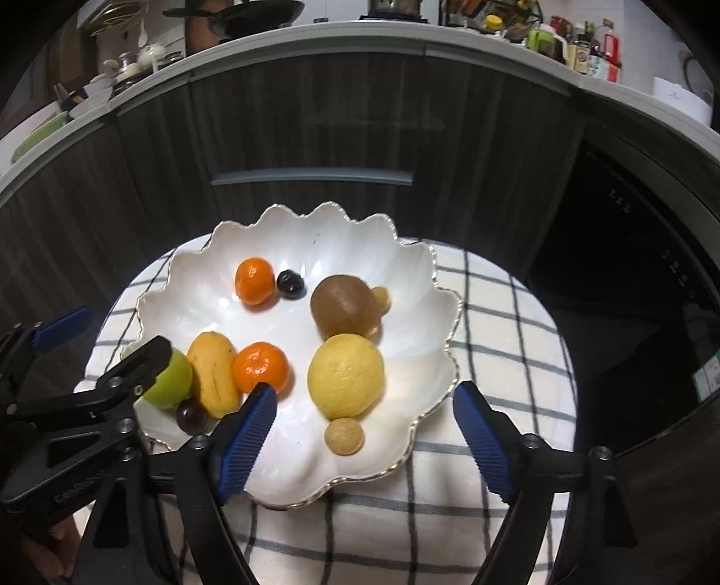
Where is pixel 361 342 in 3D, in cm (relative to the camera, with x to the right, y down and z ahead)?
(-0.2, 2.3, 19.2)

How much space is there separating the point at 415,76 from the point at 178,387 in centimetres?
67.3

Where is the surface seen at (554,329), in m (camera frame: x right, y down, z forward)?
(0.224, 0.023, 0.271)

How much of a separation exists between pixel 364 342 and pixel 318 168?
0.62 m

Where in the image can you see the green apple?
(173, 383)

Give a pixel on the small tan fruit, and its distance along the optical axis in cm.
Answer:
(344, 435), 16.8 cm

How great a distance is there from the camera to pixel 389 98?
49.1 centimetres

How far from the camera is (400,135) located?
1.836 feet

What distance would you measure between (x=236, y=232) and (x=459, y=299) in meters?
0.24

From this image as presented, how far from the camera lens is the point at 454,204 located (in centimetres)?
68.1

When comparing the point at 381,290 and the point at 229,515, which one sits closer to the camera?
the point at 229,515

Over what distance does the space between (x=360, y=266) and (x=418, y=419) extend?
0.18 meters

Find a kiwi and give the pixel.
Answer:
(345, 306)

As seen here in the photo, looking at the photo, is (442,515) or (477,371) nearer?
(442,515)

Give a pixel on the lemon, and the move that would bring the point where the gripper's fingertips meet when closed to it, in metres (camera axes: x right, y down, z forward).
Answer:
(345,375), offset (-0.013, 0.006, 0.048)

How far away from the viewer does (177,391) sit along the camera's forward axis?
0.16 metres

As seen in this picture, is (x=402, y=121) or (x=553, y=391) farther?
(x=402, y=121)

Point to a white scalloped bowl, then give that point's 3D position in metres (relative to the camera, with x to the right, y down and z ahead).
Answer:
(342, 234), at (-0.023, -0.081, 0.295)

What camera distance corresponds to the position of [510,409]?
0.706 feet

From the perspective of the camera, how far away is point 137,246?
786mm

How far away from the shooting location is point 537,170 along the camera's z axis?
1.788 feet

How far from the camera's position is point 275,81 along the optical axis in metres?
0.47

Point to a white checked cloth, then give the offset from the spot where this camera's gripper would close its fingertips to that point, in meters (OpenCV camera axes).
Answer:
[509, 342], offset (0.150, -0.002, 0.131)
